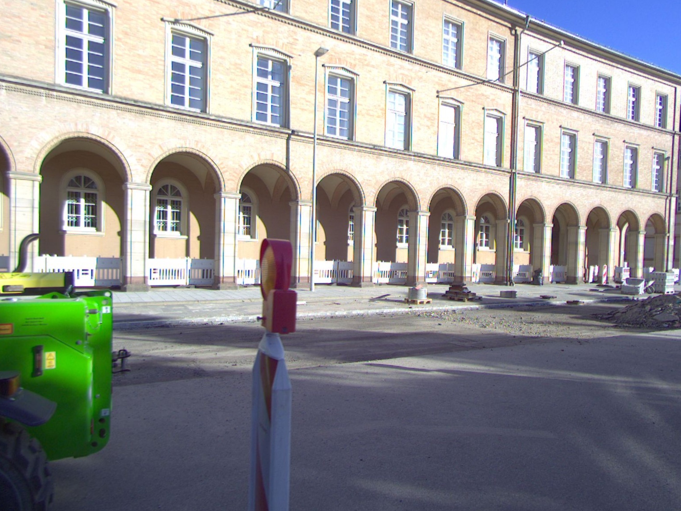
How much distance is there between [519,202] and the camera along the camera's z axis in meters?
28.8

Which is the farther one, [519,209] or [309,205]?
[519,209]

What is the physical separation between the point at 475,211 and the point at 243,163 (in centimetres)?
1599

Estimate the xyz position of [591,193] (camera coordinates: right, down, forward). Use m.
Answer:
(15.37, -3.62, 27.19)

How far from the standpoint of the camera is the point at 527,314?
1367 centimetres

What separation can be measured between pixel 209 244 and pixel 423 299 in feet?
30.5

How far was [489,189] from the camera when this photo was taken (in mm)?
22966

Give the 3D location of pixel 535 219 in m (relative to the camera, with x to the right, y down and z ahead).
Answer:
(11.17, -1.96, 25.35)

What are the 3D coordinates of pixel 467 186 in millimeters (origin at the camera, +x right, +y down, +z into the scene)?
(6388, -3325, 22234)

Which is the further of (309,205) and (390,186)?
(390,186)

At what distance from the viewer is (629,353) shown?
7.45m

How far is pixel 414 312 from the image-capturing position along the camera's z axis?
1362cm

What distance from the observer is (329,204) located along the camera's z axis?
21.7 meters

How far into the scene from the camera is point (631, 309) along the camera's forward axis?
13227 mm

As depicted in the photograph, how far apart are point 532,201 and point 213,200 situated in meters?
17.6

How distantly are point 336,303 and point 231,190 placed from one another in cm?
583

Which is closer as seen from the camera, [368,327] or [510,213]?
[368,327]

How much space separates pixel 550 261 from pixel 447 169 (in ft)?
47.6

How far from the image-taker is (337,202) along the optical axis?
72.0 feet

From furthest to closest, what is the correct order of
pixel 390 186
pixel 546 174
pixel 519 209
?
pixel 519 209 → pixel 546 174 → pixel 390 186

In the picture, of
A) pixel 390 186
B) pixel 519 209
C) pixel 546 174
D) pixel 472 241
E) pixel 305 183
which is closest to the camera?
pixel 305 183

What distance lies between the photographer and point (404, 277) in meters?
21.0

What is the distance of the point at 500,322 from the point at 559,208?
22159mm
